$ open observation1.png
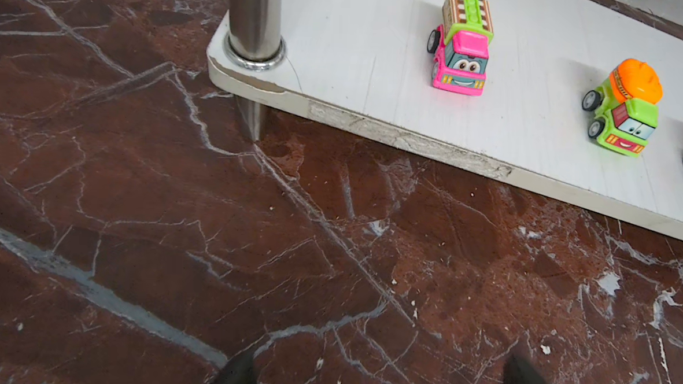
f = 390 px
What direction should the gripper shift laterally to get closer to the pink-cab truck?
Right
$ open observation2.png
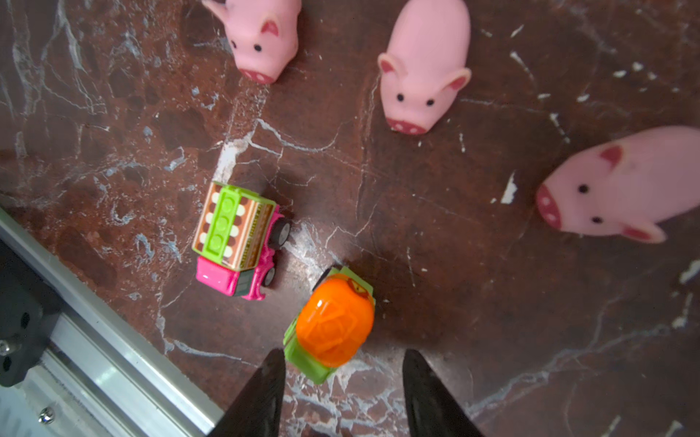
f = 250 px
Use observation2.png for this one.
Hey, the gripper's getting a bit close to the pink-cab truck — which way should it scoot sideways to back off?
Right
